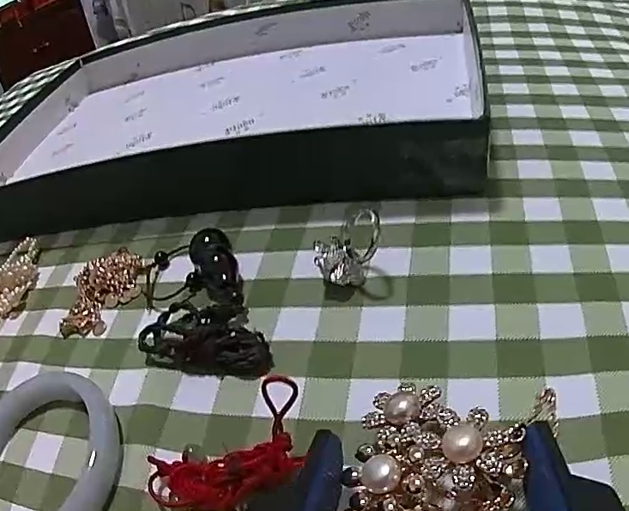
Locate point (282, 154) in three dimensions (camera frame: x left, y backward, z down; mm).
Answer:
(14, -210, -41)

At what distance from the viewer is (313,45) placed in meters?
0.38

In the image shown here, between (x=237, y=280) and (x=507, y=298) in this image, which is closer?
(x=507, y=298)

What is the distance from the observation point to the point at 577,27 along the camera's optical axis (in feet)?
1.12

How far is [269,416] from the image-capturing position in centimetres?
15.0

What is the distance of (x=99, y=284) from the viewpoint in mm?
212

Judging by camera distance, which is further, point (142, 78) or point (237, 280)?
point (142, 78)

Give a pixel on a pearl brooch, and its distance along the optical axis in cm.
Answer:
(436, 471), 11.1 cm

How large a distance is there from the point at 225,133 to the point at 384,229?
135mm

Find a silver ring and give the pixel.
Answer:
[350,252]

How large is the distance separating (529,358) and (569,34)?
0.973 ft

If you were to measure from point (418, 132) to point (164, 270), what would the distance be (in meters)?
0.12

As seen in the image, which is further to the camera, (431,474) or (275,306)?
(275,306)

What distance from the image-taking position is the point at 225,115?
0.31 metres

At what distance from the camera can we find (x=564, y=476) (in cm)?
8.1

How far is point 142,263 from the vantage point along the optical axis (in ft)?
0.73

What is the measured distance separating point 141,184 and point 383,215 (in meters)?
0.11

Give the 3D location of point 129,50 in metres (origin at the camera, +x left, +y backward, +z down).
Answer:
(0.164, -0.406, -0.174)

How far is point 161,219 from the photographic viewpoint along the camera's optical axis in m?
0.24
